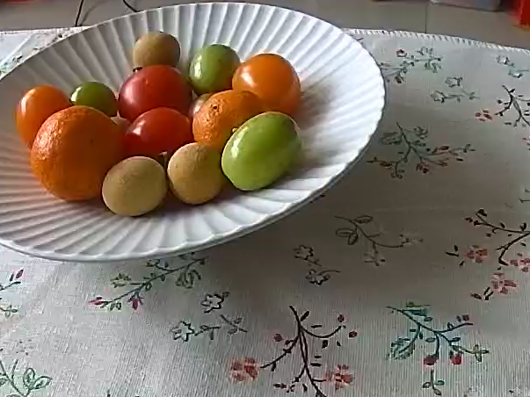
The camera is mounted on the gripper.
If pixels are streamed from the bottom row upward, does the large orange at (78, 142) arrive after the orange tomato at (264, 75)? no
If this photo were flipped top to bottom, would the orange tomato at (264, 75) appear to the right or left of the large orange at (78, 142)? right
